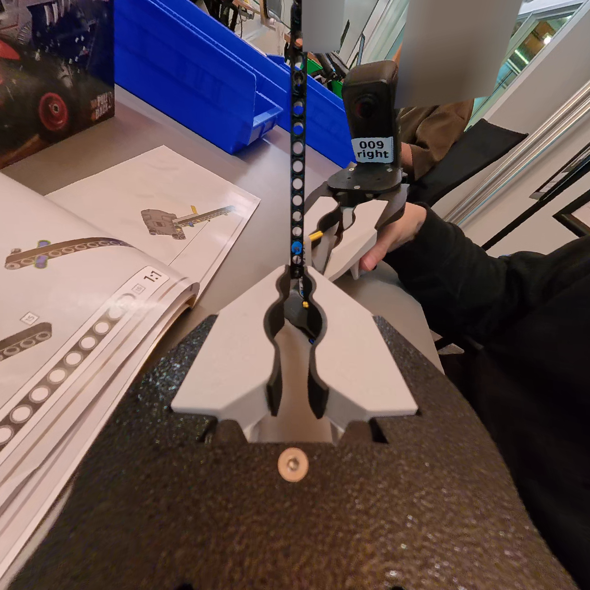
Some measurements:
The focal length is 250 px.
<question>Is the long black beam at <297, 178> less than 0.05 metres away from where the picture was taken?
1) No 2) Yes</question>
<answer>1) No</answer>
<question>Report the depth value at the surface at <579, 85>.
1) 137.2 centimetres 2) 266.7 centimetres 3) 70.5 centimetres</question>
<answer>2) 266.7 centimetres</answer>
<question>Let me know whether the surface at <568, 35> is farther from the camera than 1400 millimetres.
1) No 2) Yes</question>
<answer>2) Yes</answer>
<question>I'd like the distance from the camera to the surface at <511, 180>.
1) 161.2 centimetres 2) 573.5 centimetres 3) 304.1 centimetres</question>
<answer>3) 304.1 centimetres</answer>
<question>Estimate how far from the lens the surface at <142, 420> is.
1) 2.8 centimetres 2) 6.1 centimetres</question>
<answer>2) 6.1 centimetres</answer>
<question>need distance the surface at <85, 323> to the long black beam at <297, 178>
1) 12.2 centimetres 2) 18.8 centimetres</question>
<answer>1) 12.2 centimetres</answer>
